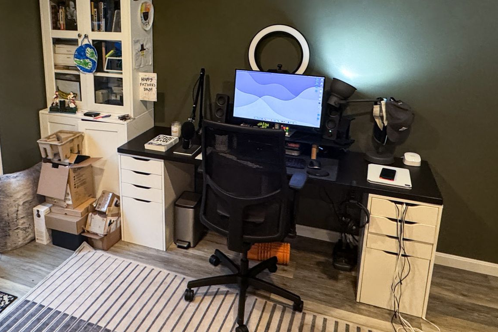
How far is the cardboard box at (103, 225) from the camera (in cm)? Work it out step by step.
Endpoints: (86, 222), (119, 227)
Real size ~ 23.2 cm
Apparent size = sqrt((119 - 86)**2 + (227 - 222)**2) = 33 px
Focal length ~ 460 px
Distance from the camera = focal length * real size / apparent size = 460 * 23.2 / 33 = 323.4 cm
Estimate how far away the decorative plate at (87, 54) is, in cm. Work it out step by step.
Endpoints: (85, 34), (85, 73)
Real size ~ 28.4 cm
Apparent size = 73 - 34 = 39 px
Distance from the camera = focal length * real size / apparent size = 460 * 28.4 / 39 = 335.0 cm
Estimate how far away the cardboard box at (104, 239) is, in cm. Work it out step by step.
Endpoints: (84, 239), (121, 235)
Real size ~ 26.0 cm
Apparent size = sqrt((121 - 84)**2 + (239 - 235)**2) = 37 px
Distance from the camera = focal length * real size / apparent size = 460 * 26.0 / 37 = 323.2 cm
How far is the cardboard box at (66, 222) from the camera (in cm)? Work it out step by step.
Endpoints: (45, 217), (85, 225)
Real size ~ 29.0 cm
Apparent size = sqrt((85 - 45)**2 + (225 - 217)**2) = 41 px
Distance from the camera = focal length * real size / apparent size = 460 * 29.0 / 41 = 325.4 cm
